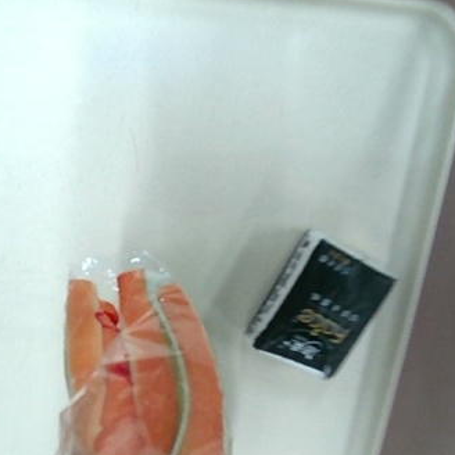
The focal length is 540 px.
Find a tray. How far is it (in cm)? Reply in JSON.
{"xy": [189, 118], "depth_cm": 27.7}
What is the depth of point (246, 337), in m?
0.32
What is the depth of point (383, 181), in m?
0.30
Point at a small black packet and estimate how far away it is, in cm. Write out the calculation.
Pixel: (328, 294)
Endpoints: (286, 359), (351, 255)
Apparent size = √((351 − 286)² + (359 − 255)²) = 123 px
True size ≈ 6.7 cm
Distance from the camera = focal length × true size ÷ apparent size = 540 × 6.7 ÷ 123 = 29.4 cm
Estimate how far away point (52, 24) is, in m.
0.25
